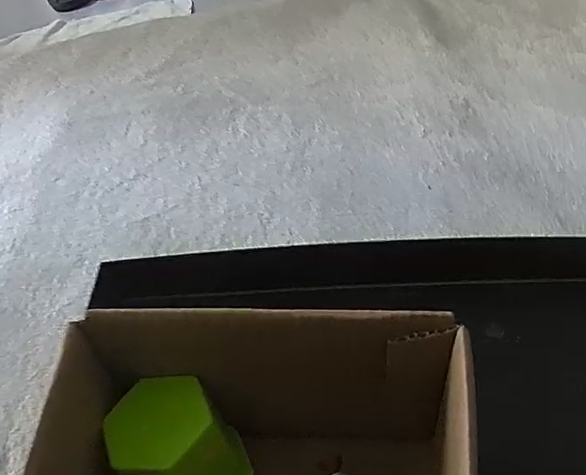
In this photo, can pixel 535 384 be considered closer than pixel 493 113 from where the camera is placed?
Yes

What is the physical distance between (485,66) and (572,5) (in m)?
0.157

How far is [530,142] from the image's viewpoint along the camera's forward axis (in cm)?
45.0

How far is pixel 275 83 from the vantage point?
21.59 inches

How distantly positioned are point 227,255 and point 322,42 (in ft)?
1.033

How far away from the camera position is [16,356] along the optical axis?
35.8 cm

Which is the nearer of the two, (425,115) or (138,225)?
(138,225)

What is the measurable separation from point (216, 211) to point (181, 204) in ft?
0.092

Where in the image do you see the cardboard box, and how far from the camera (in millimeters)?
[253, 352], 244 millimeters

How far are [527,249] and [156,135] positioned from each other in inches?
12.32

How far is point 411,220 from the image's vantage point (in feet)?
1.323

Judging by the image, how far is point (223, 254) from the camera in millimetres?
344

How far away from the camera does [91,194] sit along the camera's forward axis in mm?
471

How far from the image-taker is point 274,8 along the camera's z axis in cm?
64.6

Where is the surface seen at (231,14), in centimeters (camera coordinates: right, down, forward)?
(-5.6, -24.1, 65.3)

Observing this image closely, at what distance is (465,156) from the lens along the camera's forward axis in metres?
0.444

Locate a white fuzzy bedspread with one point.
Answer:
(82, 181)

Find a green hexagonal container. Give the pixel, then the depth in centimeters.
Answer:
(172, 450), 23.2 centimeters

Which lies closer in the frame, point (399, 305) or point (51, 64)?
point (399, 305)

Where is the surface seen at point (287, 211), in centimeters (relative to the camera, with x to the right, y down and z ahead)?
(-0.3, -1.7, 42.3)
